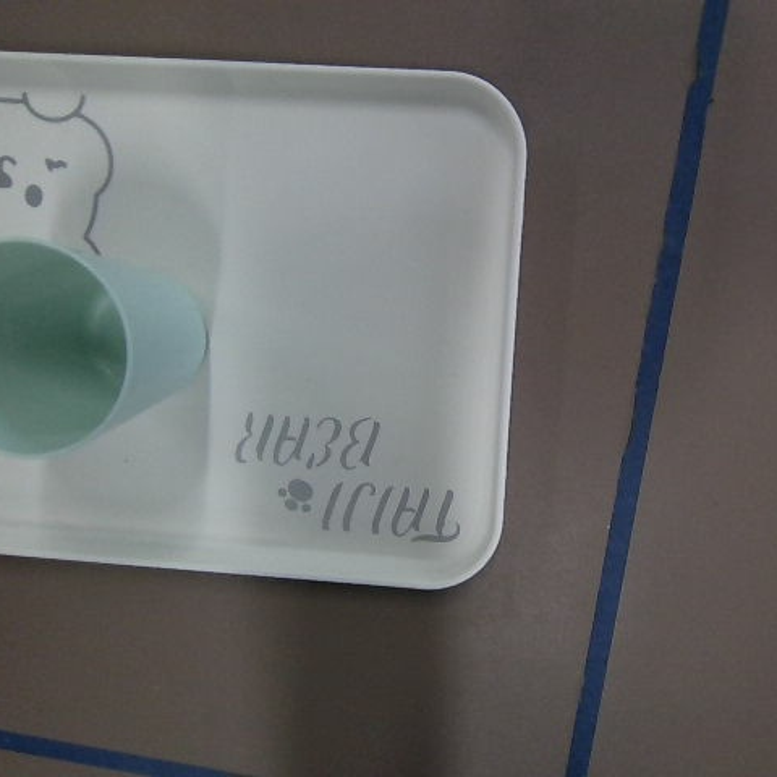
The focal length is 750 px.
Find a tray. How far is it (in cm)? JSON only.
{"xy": [334, 209], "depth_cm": 32.5}
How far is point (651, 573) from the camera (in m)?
0.339
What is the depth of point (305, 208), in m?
0.325
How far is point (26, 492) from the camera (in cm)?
34.6
